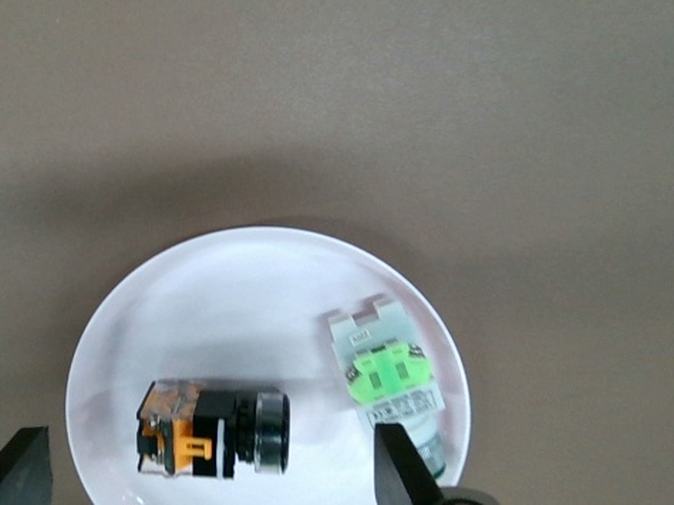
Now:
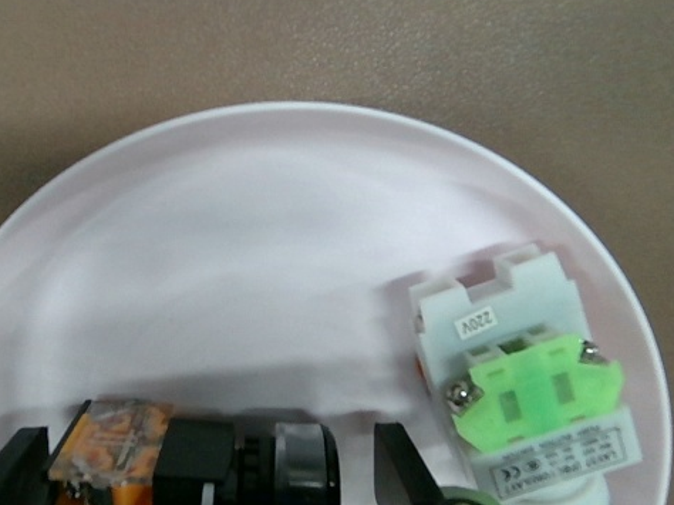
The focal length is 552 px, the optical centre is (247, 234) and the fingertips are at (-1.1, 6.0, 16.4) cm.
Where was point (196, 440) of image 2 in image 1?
[214, 400]
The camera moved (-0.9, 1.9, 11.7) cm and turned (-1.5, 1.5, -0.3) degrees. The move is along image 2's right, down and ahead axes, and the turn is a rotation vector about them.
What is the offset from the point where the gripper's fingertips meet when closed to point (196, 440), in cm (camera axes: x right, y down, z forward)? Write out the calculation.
Same point in image 1: (214, 400)
Lens distortion: small
With the camera's turn undone = (214, 400) rotated by (1.5, -1.5, 0.3) degrees = (199, 384)
Parallax in y = 384 − 440 = -56 px
Pixels from centre = 384 − 234 = 150 px
Depth = (focal length × move down − pixels from centre × move ahead) / parallax = (552 × 1.9 − 150 × 11.7) / (-56) = (1048.8 − 1755) / (-56) = -706.2 / (-56) = 12.6 cm
Right of the camera = (x − centre x) × depth / focal length = (196 − 247) × 12.6 / 552 = -1.2 cm
Down from the camera = (y − centre y) × depth / focal length = (440 − 234) × 12.6 / 552 = 4.7 cm
Offset = (right, down, depth) − fingertips = (-1.2, 4.7, 12.6) − (-1.1, 6.0, 16.4) = (-0.1, -1.3, -3.8) cm
Between the fingers? maybe
